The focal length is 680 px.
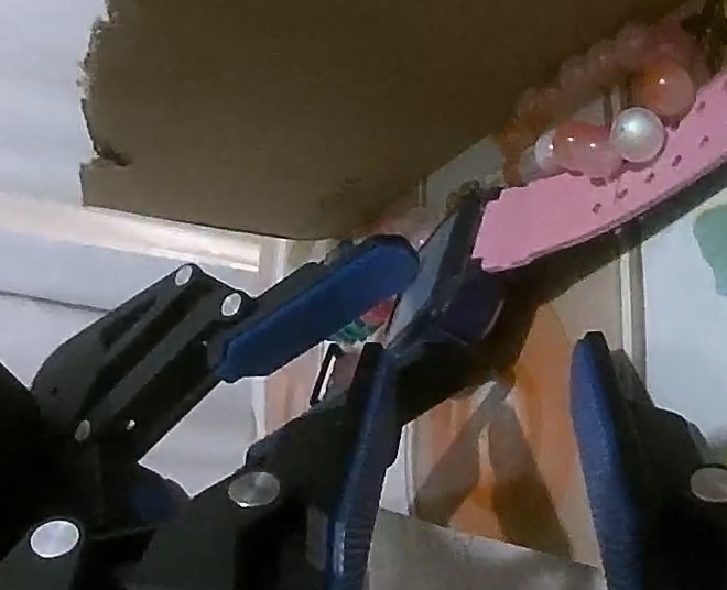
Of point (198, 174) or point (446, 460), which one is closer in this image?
point (446, 460)

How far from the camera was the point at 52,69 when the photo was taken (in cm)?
136.8

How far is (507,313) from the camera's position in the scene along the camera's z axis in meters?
0.174

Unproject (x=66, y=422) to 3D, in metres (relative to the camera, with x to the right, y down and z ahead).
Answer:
(-0.084, 0.037, 0.177)

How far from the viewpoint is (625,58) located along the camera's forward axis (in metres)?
0.132

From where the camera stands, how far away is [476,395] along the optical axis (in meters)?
0.184

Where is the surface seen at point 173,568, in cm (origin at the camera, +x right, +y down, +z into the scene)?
(-2.2, 3.1, 7.1)

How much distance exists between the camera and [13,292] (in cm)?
130.0

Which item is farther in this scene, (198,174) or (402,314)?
(198,174)

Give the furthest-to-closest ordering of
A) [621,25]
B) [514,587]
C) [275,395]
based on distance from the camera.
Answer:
1. [275,395]
2. [514,587]
3. [621,25]

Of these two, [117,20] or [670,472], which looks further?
[117,20]

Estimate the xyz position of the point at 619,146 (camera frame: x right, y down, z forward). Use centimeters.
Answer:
(5.1, -2.9, 12.7)

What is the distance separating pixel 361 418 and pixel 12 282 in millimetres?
1409

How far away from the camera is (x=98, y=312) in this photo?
1.358 m

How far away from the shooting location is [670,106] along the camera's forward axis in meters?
0.118

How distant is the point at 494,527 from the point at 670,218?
0.301 feet

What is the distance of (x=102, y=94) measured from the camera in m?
0.171

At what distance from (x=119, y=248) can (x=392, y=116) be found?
51.23 inches

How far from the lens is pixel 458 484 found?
0.612ft

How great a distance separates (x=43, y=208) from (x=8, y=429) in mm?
1316

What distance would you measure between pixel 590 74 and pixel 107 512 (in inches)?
6.02

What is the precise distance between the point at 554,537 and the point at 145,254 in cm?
135.0

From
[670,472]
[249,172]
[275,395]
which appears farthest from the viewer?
[275,395]
